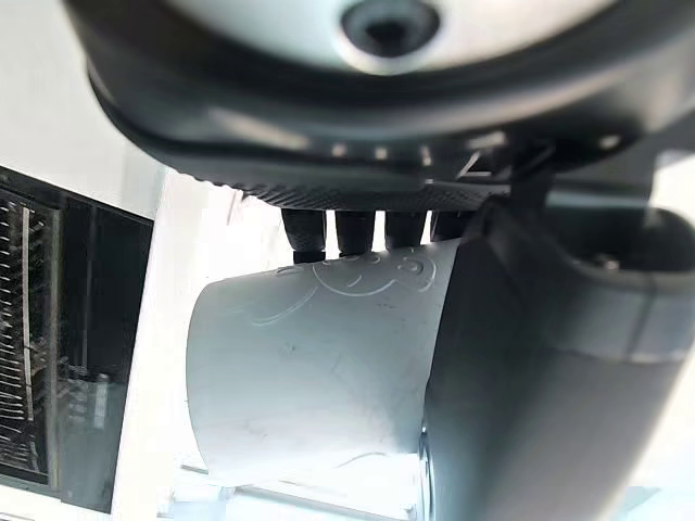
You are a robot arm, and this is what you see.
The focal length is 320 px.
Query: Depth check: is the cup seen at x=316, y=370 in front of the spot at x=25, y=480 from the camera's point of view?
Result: yes
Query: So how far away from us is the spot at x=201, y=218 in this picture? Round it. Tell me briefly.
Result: About 13 in.
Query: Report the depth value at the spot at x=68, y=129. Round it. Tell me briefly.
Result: Approximately 12 in.
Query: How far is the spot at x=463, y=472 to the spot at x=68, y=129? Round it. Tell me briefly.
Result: They're about 17 in apart.
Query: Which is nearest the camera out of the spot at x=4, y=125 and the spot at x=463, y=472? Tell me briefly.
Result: The spot at x=463, y=472 is closer.
